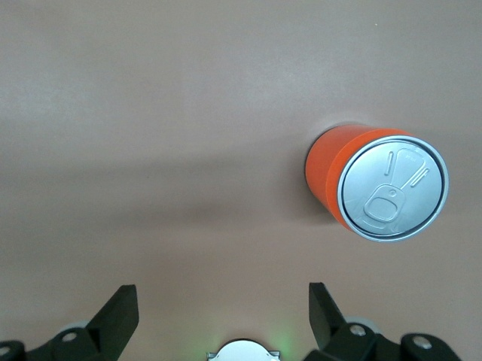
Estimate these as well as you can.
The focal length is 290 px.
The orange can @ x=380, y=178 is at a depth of 46.2 cm.
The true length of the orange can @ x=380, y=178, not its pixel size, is 25.4 cm.
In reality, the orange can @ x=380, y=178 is 17.7 cm wide.
